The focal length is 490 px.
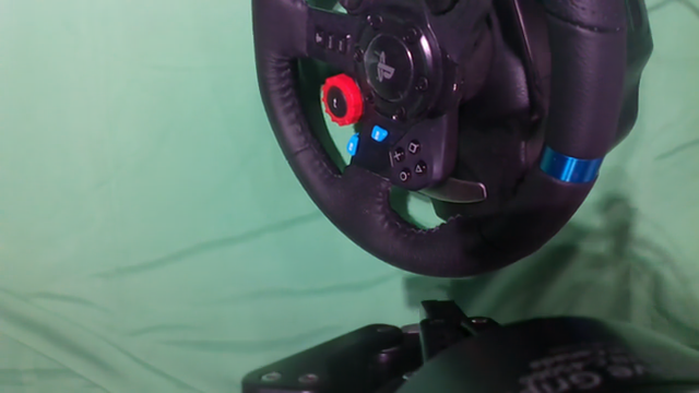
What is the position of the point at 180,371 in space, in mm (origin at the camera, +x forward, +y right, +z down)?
(521, -185, 182)

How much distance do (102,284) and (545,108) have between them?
1.484 ft

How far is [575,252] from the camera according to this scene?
1.583 feet

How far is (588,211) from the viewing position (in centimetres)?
47.6

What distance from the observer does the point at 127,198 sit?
0.493 m

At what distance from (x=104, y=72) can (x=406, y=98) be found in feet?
1.069

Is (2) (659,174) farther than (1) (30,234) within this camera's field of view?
No

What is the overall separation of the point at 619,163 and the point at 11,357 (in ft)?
2.138

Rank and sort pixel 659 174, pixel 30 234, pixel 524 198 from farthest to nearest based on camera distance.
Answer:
1. pixel 30 234
2. pixel 659 174
3. pixel 524 198

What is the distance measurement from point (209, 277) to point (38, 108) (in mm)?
233

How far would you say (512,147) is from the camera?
335 millimetres

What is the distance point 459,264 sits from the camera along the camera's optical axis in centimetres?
30.4

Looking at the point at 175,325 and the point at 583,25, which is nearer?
the point at 583,25

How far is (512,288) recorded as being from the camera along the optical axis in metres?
0.492

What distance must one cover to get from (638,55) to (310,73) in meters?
0.255

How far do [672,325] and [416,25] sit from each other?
0.413 m

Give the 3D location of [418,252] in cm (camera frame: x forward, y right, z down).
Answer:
(32.7, 4.1, 3.6)

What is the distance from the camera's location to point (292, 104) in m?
0.390

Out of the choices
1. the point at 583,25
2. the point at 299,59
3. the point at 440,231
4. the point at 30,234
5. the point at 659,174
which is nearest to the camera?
the point at 583,25

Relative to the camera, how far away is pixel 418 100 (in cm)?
29.8

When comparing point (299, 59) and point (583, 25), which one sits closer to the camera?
point (583, 25)

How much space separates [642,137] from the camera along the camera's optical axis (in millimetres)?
460

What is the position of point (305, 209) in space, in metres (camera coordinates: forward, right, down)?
(0.487, -0.051, 0.010)
